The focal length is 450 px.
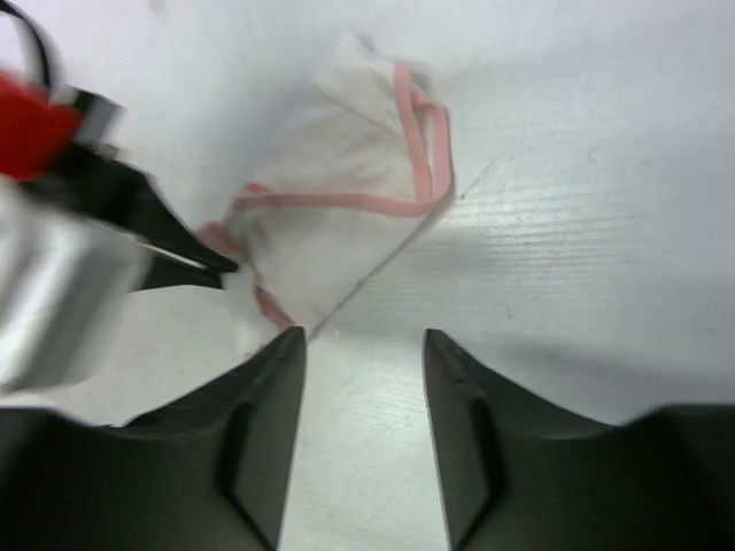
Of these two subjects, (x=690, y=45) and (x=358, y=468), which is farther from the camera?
(x=358, y=468)

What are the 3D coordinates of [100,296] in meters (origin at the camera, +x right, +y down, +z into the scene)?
(-0.063, 0.005, 0.107)

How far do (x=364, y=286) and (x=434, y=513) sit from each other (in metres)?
0.119

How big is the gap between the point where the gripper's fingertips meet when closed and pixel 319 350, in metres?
0.112

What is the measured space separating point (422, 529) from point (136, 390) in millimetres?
229

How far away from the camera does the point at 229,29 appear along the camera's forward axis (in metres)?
0.297

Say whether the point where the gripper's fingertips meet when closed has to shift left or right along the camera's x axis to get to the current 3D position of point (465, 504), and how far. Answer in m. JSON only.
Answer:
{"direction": "right", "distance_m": 0.022}

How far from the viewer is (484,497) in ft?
0.237

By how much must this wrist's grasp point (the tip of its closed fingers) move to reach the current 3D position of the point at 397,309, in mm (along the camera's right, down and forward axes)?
(20, 0, 85)

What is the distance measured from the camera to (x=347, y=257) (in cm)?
24.9

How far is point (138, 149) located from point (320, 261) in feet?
0.623

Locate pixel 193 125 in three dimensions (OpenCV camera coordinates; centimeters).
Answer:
(-11.9, -10.3, 31.1)

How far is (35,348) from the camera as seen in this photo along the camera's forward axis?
0.094m

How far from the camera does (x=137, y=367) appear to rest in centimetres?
33.2

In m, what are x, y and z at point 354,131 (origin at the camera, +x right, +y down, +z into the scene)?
(-0.006, -0.079, 0.249)

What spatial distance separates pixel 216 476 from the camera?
0.218ft

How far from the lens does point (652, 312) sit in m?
0.180

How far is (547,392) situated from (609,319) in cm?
4.1

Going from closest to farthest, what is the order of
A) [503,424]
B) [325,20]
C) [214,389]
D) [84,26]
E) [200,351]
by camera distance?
1. [503,424]
2. [214,389]
3. [325,20]
4. [200,351]
5. [84,26]

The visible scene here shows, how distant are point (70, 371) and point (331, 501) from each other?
0.185 meters

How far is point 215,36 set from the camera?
303 mm

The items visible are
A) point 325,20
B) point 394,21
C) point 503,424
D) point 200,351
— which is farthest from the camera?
point 200,351

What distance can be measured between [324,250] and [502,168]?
0.105 meters

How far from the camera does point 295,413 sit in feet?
0.437

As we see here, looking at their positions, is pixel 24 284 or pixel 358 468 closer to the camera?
pixel 24 284

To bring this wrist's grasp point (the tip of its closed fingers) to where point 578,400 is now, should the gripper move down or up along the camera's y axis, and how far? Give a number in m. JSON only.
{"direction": "down", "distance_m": 0.035}

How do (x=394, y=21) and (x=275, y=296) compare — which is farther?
(x=275, y=296)
